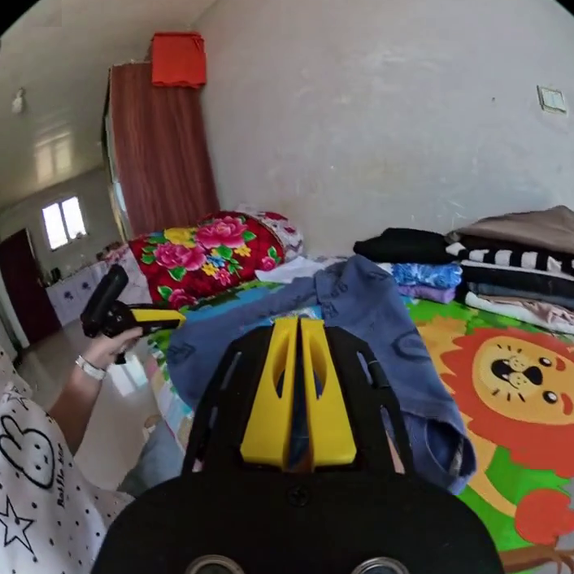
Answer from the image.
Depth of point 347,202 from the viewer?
100.3 cm
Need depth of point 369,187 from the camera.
90.2 cm
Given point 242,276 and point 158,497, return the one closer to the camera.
point 158,497
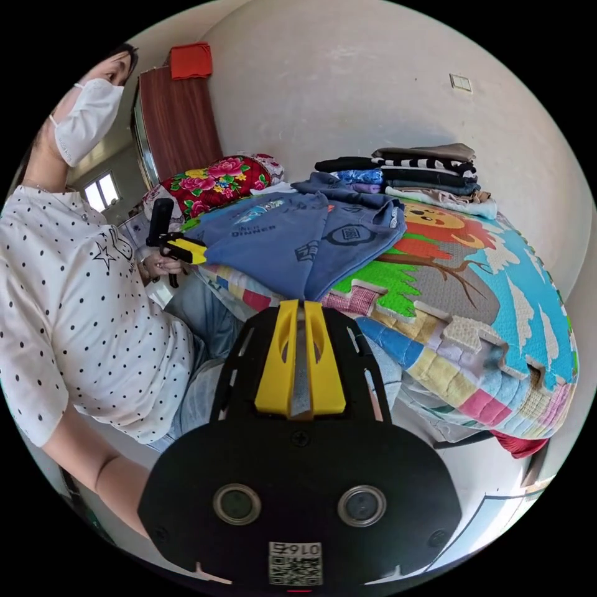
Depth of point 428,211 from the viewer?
38.9 cm
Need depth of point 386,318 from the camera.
17.8 cm
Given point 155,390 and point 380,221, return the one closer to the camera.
point 155,390
